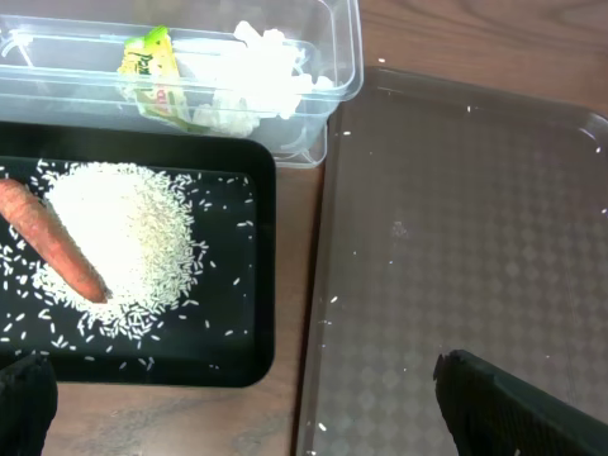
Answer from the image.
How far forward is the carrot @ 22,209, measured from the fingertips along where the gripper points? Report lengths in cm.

21.2 cm.

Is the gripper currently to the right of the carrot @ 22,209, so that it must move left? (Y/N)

Y

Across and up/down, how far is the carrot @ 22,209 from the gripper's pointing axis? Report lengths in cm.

16.7 cm left, 5.1 cm down.

